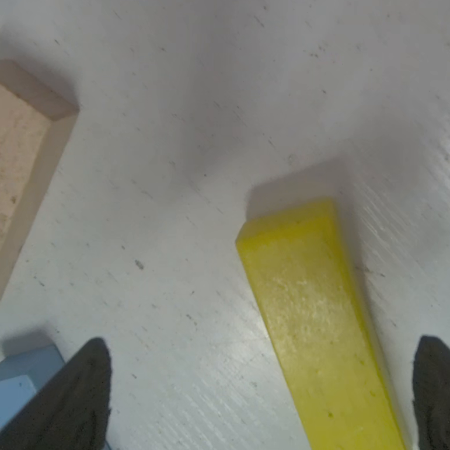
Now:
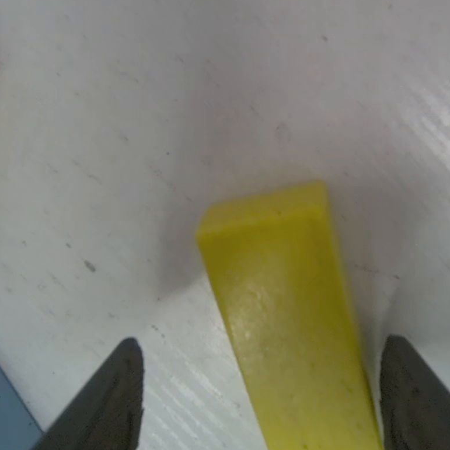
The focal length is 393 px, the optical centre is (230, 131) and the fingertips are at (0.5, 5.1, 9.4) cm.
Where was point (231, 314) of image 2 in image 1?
[265, 304]
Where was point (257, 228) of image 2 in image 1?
[281, 234]
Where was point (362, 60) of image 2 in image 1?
[352, 108]
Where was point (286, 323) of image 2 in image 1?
[309, 309]
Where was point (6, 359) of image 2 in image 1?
[64, 344]
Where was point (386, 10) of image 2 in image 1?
[369, 72]
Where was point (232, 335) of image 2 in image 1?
[267, 321]
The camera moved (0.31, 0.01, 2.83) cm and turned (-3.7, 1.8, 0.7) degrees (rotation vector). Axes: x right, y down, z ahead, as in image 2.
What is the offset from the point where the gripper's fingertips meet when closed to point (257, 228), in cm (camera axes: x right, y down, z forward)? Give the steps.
Same point in image 1: (281, 234)
Lens distortion: small, but non-square pixels can throw off triangulation
Depth ≈ 7.9 cm
Right of the camera ≈ 0.5 cm
Down from the camera ≈ 1.8 cm
Offset = (right, down, depth) - fingertips = (0.5, 1.8, 7.9) - (0.5, 5.1, 9.4) = (0.0, -3.3, -1.5) cm
Between the fingers? no
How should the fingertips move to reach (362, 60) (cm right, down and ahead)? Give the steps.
Same point in image 1: (352, 108)
Lens distortion: small
Without the rotation = (352, 108) rotated by (3.7, -1.8, -0.7) degrees = (339, 81)
Disparity in x = 339 - 362 = -23 px
Pixels from centre = 339 - 230 = 109 px
Depth = (focal length · move right - pixels from centre · move ahead) / disparity = (393 · 0.31 - 109 · 2.83) / (-23) = (121.83 - 308.47) / (-23) = -186.64 / (-23) = 8.1 cm
Right of the camera = (x - centre x) · depth / focal length = (362 - 230) · 8.1 / 393 = 2.7 cm
Down from the camera = (y - centre y) · depth / focal length = (60 - 131) · 8.1 / 393 = -1.5 cm
Offset = (right, down, depth) - fingertips = (2.7, -1.5, 8.1) - (0.5, 5.1, 9.4) = (2.2, -6.6, -1.3) cm
Between the fingers? no
